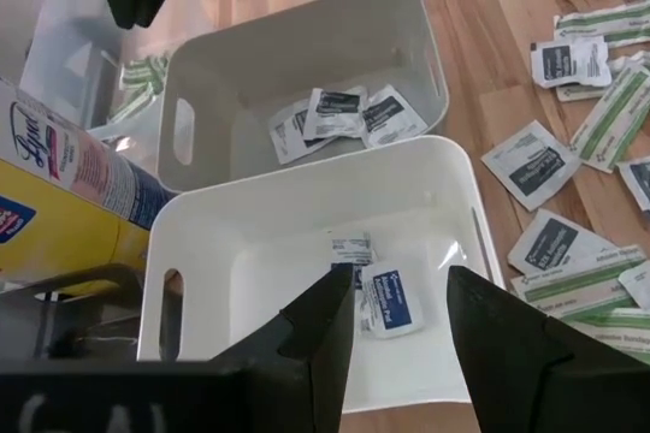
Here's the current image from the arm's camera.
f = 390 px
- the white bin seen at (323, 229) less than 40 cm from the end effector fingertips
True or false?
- true
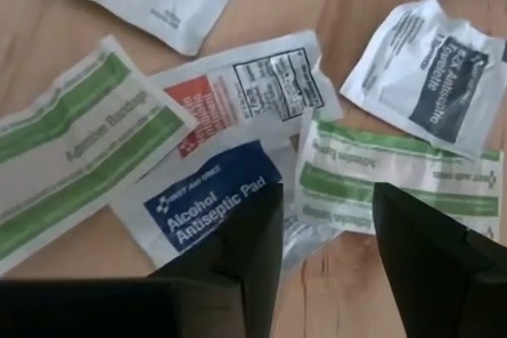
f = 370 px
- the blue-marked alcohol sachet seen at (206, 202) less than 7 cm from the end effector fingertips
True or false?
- true
